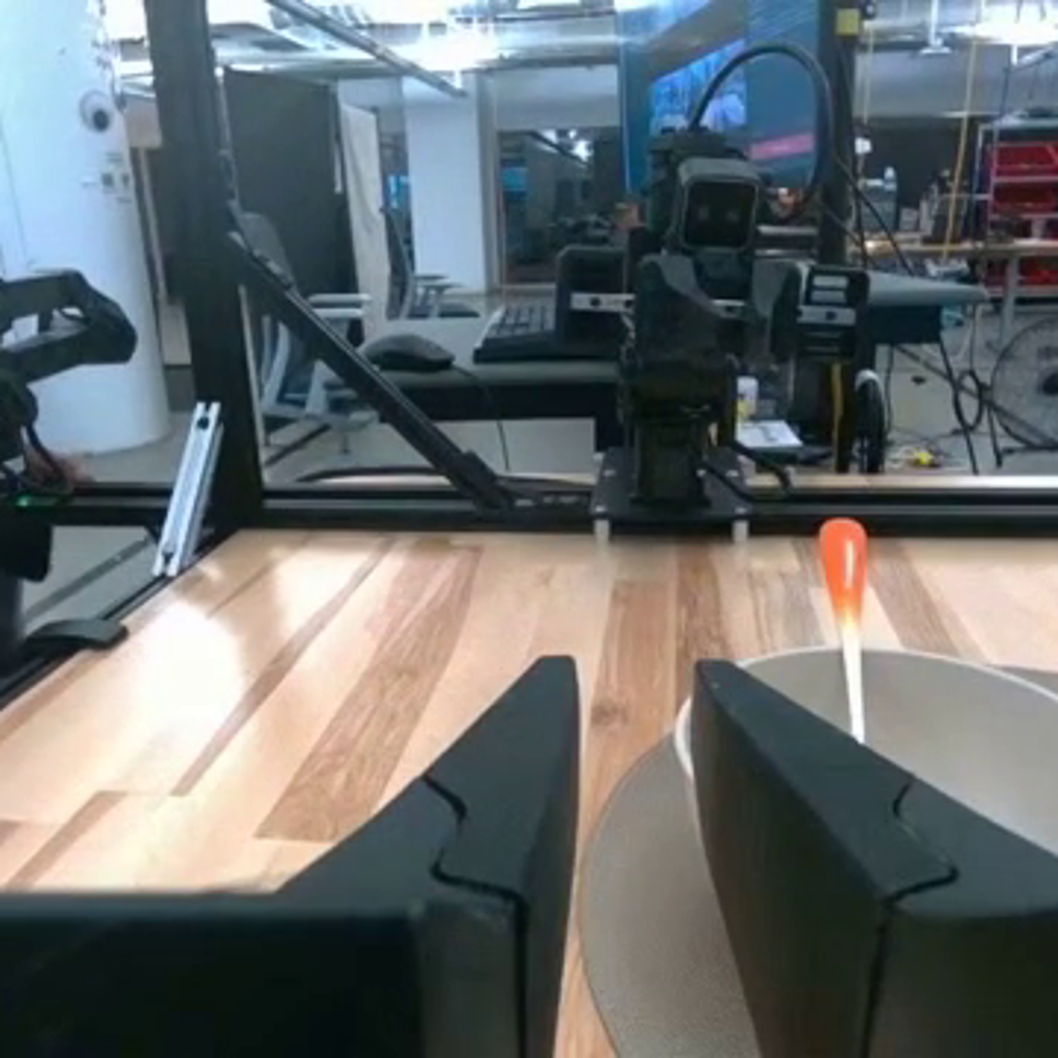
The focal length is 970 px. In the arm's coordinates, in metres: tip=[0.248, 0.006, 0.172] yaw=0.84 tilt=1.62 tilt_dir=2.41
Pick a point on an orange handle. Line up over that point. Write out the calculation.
Orange handle: at (841, 533)
Going straight down, the gripper lands: below the image
Error right in the image ≈ 0.115 m
Error up in the image ≈ 0.305 m
Image right, in the arm's axes = (cos(yaw), sin(yaw)) = (cos(0.84), sin(0.84)) = (0.667, 0.745)
Image up, in the arm's axes = (-sin(yaw), cos(yaw)) = (-0.745, 0.667)
Move = error right × image right + error up × image up = 0.115 × (0.667, 0.745) + 0.305 × (-0.745, 0.667) = (-0.151, 0.289) m
Target = tip + move = (0.248, 0.006) + (-0.151, 0.289) = (0.097, 0.295) m
Length of the move = √((-0.151)² + 0.289²) = 0.326 m
Lined up before the move (within 0.02 m)? 0.326 ≥ 0.02, so no
